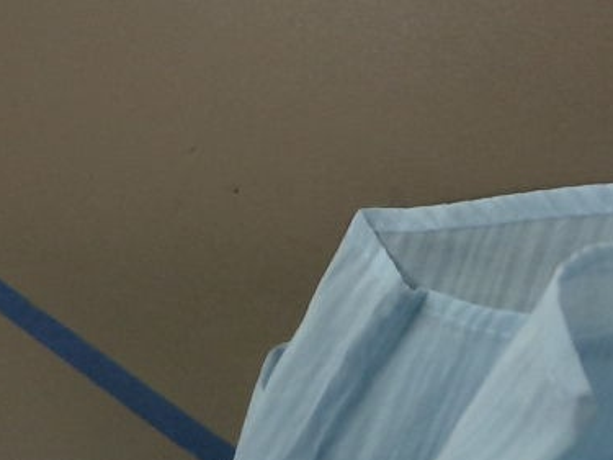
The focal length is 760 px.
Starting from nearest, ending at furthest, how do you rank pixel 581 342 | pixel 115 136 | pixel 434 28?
pixel 581 342, pixel 434 28, pixel 115 136

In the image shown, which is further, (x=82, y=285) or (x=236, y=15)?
(x=82, y=285)

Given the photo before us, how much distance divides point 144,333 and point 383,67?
11.3 centimetres

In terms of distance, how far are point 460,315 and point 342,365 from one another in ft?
0.12

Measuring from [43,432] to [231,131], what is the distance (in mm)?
120

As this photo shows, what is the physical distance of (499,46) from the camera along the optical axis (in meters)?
0.20

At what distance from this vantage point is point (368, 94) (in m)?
0.22

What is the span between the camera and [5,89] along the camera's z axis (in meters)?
0.27

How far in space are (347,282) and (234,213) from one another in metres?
0.04

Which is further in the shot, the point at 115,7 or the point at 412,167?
the point at 115,7

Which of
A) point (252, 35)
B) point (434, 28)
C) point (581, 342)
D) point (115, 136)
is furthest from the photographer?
point (115, 136)

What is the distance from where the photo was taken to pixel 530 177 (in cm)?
19.5

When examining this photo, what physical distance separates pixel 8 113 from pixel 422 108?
15.3cm

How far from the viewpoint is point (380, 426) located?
210 millimetres

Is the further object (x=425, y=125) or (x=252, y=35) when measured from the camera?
(x=252, y=35)

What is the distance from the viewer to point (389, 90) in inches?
8.38

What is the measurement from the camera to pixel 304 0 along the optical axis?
0.738ft

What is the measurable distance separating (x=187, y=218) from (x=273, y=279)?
0.04m

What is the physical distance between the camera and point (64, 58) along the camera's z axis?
263mm

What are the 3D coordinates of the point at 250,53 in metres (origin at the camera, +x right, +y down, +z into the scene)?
(-0.017, -0.055, 0.232)

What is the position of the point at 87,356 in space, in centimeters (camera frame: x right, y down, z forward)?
(-7.2, 4.1, 25.5)

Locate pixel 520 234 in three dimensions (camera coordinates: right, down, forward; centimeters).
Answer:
(5.6, 0.1, 19.5)

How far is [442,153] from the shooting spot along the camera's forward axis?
0.21m
